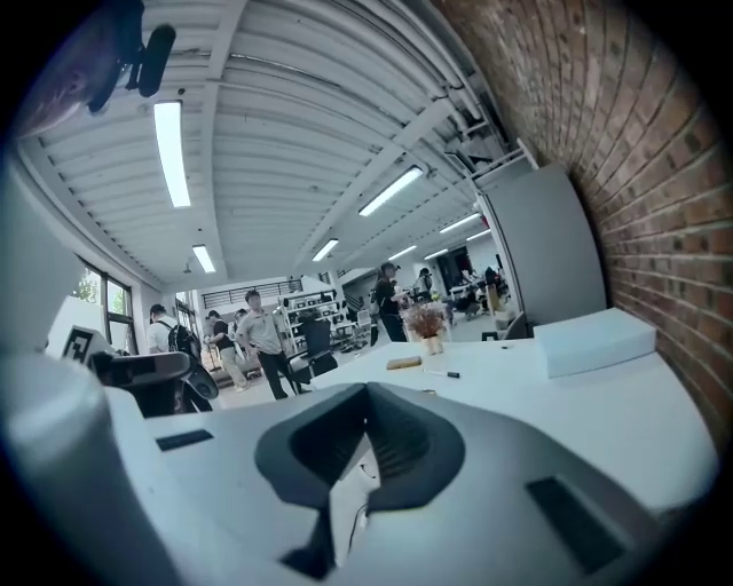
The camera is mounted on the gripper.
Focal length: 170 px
**Question:** How far back from the lens is the case located at (402,364)?
A. 5 feet B. 3 feet C. 2 feet
**Answer:** C. 2 feet

**Question:** Pick the nearer of the surface at (292,192) and the surface at (245,394).
A. the surface at (245,394) B. the surface at (292,192)
**Answer:** B. the surface at (292,192)

**Question:** how much further back is the surface at (218,237) compared to the surface at (242,183)
A. 2 feet B. 1 foot
**Answer:** A. 2 feet

**Question:** What's the camera's distance to the surface at (503,315)?
A. 4 feet B. 7 feet
**Answer:** B. 7 feet

